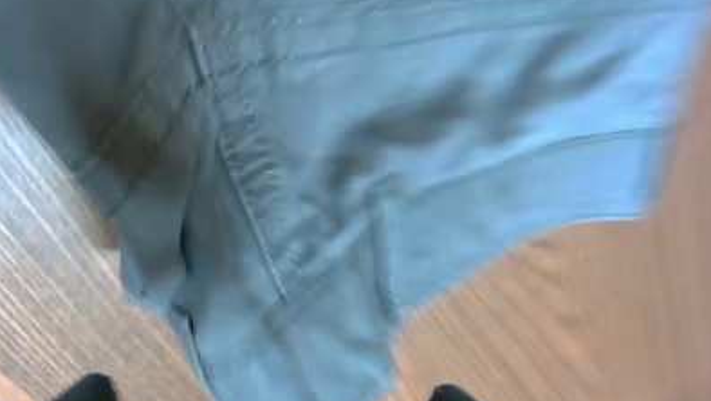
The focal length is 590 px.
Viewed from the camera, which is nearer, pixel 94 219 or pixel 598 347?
pixel 94 219

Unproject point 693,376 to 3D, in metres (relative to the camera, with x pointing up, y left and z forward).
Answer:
(-0.158, -0.300, 0.568)

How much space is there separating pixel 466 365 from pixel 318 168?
198 millimetres

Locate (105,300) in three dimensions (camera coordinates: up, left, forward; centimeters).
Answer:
(-4.7, 11.6, 25.9)

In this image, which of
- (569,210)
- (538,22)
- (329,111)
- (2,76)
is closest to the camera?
(2,76)

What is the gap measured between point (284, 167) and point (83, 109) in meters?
0.092

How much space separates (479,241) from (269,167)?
156mm

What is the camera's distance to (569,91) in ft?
1.157

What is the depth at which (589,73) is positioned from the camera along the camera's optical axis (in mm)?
356

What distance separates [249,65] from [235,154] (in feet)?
0.128

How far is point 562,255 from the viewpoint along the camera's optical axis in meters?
0.409

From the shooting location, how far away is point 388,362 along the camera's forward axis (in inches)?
14.42

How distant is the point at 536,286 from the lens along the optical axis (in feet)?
1.343

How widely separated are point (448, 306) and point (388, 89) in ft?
0.503

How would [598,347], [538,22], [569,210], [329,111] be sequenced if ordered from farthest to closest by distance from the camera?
[598,347]
[569,210]
[538,22]
[329,111]

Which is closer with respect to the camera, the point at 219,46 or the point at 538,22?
the point at 219,46

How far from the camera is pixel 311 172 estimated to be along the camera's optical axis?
281mm

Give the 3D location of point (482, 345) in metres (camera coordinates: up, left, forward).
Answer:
(-0.097, -0.083, 0.406)

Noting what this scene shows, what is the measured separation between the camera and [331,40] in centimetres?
26.0

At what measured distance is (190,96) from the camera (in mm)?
239

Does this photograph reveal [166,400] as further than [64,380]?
Yes

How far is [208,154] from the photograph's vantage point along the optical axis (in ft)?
0.819

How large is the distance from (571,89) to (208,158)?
0.711 ft
